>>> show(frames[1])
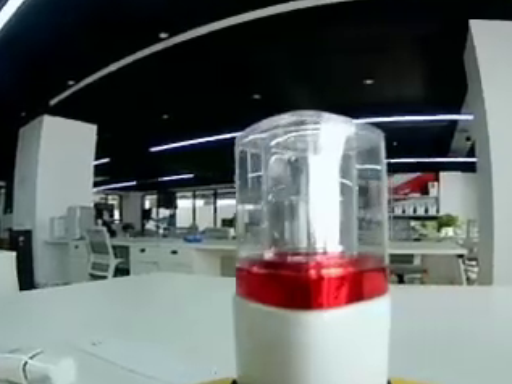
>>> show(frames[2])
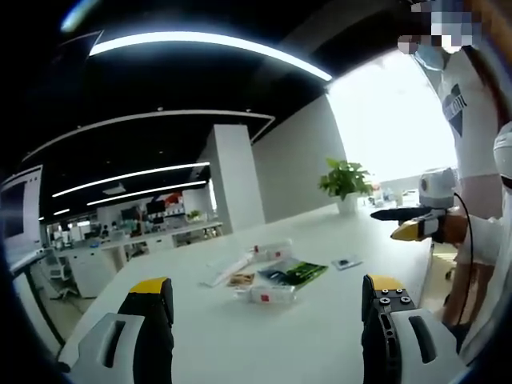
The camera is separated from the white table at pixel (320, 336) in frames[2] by 15.8 cm.
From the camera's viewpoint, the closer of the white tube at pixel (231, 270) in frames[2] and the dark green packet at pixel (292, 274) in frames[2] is the dark green packet.
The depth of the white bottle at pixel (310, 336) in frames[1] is 8.2 cm.
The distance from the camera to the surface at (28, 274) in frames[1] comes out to 384.9 cm.
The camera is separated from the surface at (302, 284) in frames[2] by 31.5 cm.
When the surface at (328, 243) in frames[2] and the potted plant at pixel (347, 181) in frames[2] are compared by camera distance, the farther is the potted plant at pixel (347, 181) in frames[2].
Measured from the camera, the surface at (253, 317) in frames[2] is 23.1 cm away.
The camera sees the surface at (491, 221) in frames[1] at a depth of 187.3 cm.
